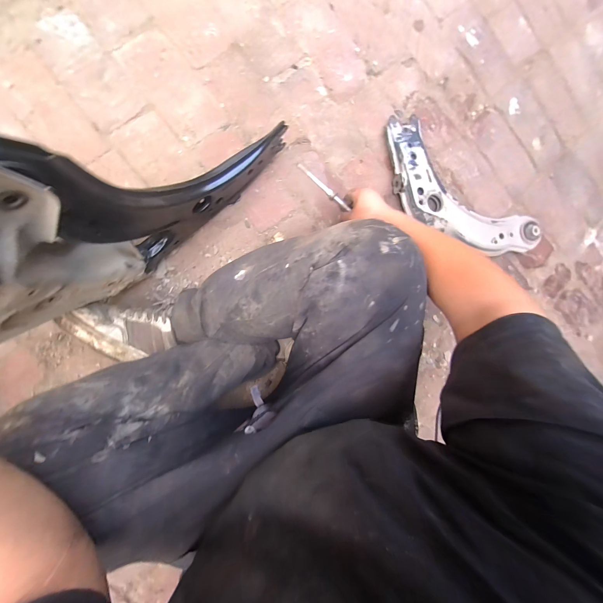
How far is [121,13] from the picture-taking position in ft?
1.684

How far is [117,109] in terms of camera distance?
0.519 m

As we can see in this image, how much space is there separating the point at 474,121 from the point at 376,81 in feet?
0.895

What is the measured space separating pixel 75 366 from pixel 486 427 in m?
0.701

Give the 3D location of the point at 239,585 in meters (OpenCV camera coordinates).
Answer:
(-0.051, 0.236, 0.213)

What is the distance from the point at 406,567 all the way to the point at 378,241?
0.287 metres

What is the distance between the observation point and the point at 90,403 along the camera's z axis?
1.069ft

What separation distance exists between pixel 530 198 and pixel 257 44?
770mm

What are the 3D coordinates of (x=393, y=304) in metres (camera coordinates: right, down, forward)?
(0.113, 0.004, 0.316)

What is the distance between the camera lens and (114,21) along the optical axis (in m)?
0.511

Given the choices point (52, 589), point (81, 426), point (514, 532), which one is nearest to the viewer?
point (514, 532)

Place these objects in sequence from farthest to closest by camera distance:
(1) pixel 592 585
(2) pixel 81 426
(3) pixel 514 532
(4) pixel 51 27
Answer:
(4) pixel 51 27 > (2) pixel 81 426 > (3) pixel 514 532 > (1) pixel 592 585

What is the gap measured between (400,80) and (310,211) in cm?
39.0

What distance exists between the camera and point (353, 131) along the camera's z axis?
2.008 feet

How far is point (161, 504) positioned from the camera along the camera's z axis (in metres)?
0.316

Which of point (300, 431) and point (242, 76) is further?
point (242, 76)

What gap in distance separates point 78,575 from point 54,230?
12.99 inches

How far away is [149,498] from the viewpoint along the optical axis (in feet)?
1.003

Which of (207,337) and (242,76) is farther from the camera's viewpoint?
(242,76)

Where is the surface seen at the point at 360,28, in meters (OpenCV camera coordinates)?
(0.136, -0.632, 0.594)

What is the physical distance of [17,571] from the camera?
0.217 meters

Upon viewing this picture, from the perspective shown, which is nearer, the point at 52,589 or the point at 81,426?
the point at 52,589

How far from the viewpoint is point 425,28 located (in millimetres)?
615
